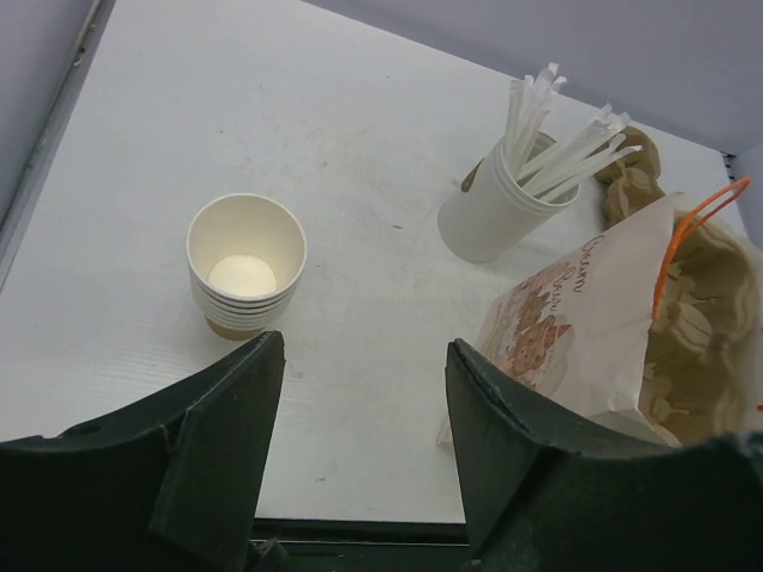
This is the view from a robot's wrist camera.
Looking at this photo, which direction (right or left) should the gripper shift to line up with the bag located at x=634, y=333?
right
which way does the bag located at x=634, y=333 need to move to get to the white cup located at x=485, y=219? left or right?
left
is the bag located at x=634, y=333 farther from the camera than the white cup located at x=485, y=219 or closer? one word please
closer
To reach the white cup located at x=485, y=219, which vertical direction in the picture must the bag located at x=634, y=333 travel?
up
